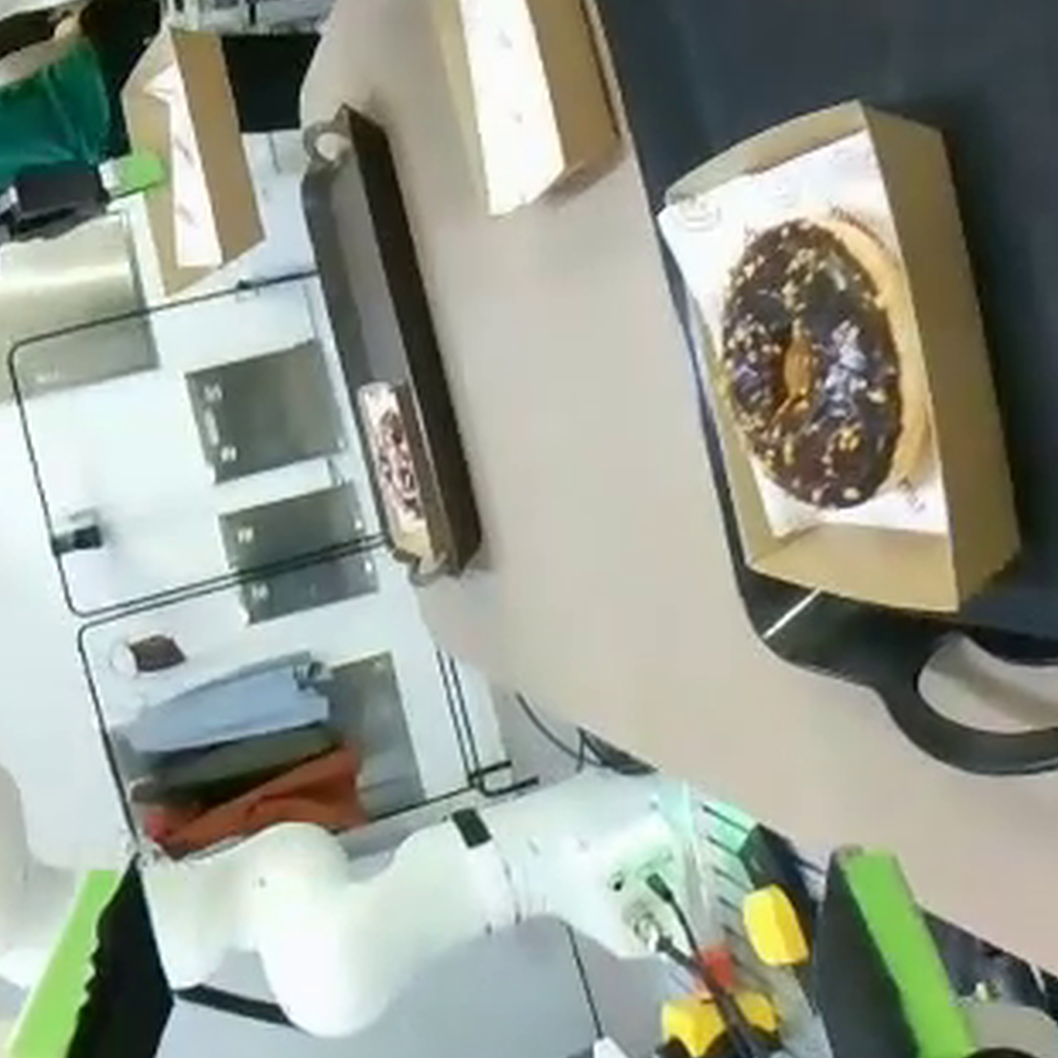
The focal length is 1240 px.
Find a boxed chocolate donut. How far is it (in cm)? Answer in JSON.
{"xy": [817, 244], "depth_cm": 34.8}
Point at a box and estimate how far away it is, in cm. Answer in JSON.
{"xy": [513, 29], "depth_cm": 57.7}
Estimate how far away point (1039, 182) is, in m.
0.295
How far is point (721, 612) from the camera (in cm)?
56.8
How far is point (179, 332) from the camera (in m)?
4.424
